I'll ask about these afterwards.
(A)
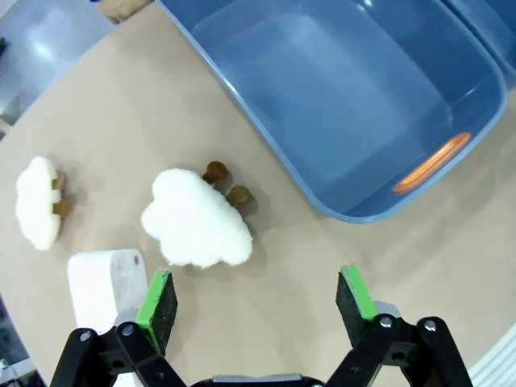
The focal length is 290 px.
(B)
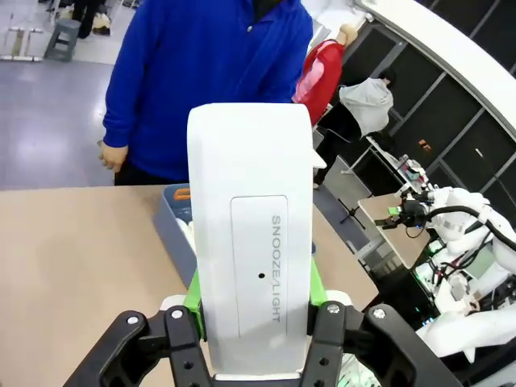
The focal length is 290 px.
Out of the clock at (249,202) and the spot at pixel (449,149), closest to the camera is the clock at (249,202).
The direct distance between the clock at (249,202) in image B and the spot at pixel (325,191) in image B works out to 3.76 meters.
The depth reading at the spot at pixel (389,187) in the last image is 4.66 meters.
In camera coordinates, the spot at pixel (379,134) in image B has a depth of 4.59 meters.
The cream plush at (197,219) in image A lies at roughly 0.23 meters from the camera.
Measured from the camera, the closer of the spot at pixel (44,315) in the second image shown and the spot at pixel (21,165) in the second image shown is the spot at pixel (44,315) in the second image shown.
